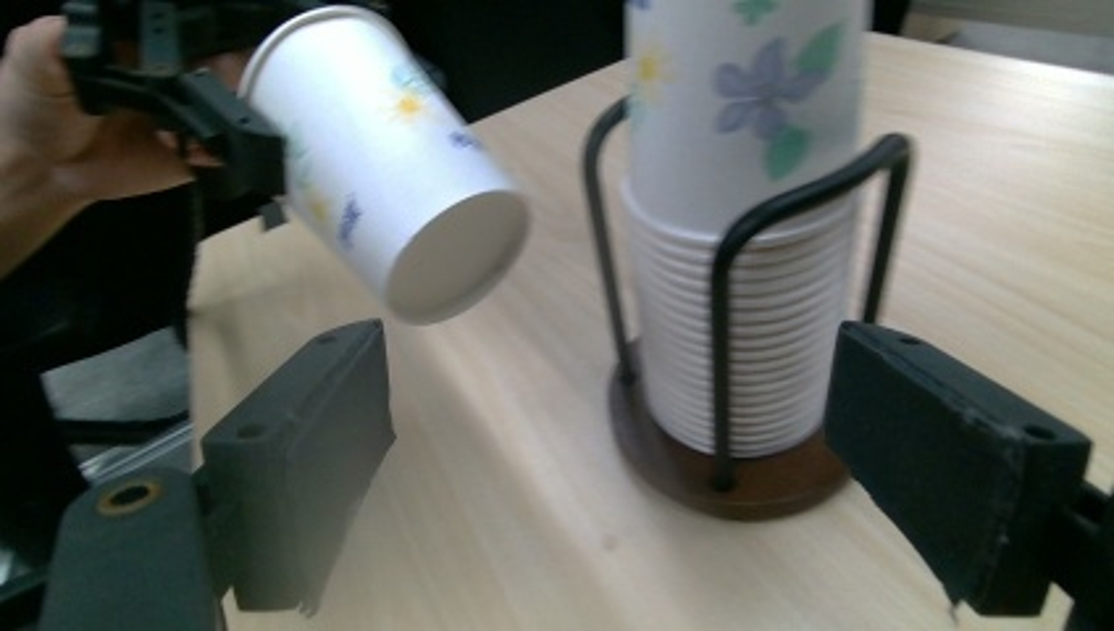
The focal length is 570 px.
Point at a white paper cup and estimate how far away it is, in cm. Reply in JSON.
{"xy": [400, 190], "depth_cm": 15.5}
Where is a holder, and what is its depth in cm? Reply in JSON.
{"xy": [768, 487], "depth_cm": 20.4}
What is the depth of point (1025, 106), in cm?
36.9
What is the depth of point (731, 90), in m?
0.13
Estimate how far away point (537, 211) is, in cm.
39.4
